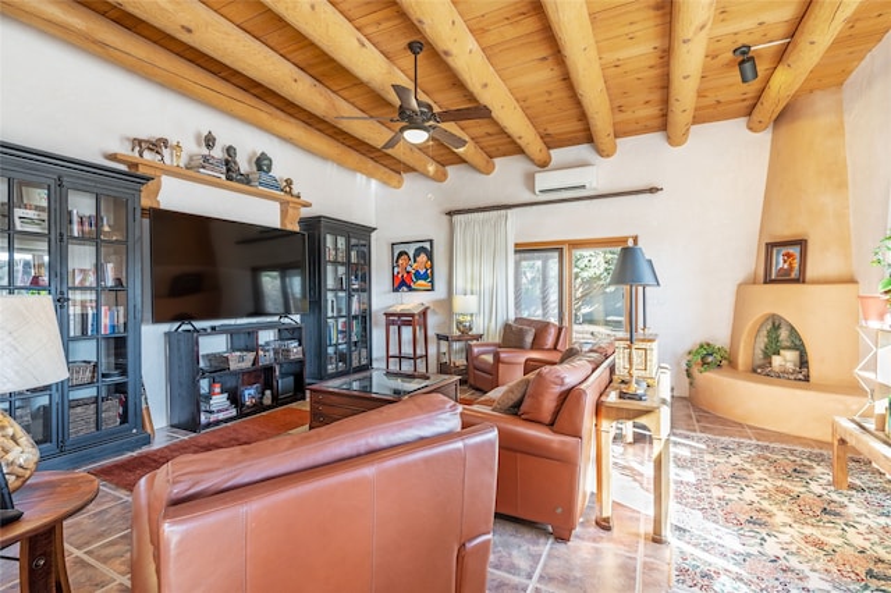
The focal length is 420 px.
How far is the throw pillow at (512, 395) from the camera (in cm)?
230.7
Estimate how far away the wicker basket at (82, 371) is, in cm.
306.8
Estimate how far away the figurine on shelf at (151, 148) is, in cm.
369.3
